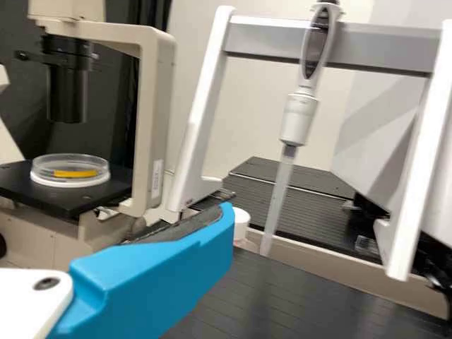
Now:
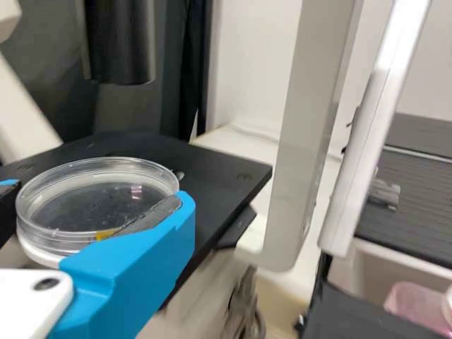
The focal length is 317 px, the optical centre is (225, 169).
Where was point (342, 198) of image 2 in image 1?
[172, 191]
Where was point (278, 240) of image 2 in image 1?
[134, 209]
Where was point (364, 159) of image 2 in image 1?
[180, 171]
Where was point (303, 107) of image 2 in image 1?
[138, 140]
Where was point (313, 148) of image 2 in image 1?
[144, 158]
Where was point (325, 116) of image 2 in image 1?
[146, 143]
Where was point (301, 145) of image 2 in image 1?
[139, 157]
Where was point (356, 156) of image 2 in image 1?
[177, 170]
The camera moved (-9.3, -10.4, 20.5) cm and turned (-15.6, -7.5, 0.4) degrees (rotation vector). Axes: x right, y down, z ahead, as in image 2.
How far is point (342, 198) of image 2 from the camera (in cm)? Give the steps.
In image 1: (172, 191)
Lens distortion: small
With the camera's turn undone = (172, 191) rotated by (15.6, 7.5, -0.4) degrees = (214, 104)
Parallax in x = 214 - 342 = -128 px
Pixels from centre = 214 - 225 = -11 px
Depth = (focal length × move right - pixels from centre × move ahead) / parallax = (317 × (-9.3) - (-11) × 20.5) / (-128) = (-2948.1 - (-225.5)) / (-128) = -2722.6 / (-128) = 21.3 cm
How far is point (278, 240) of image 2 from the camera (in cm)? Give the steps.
In image 1: (134, 209)
Lens distortion: small
With the camera's turn undone = (134, 209) rotated by (15.6, 7.5, -0.4) degrees = (178, 123)
Parallax in y = 123 - 240 = -117 px
Pixels from centre = 123 - 169 = -46 px
Depth = (focal length × move down - pixels from centre × move ahead) / parallax = (317 × (-10.4) - (-46) × 20.5) / (-117) = (-3296.8 - (-943)) / (-117) = -2353.8 / (-117) = 20.1 cm
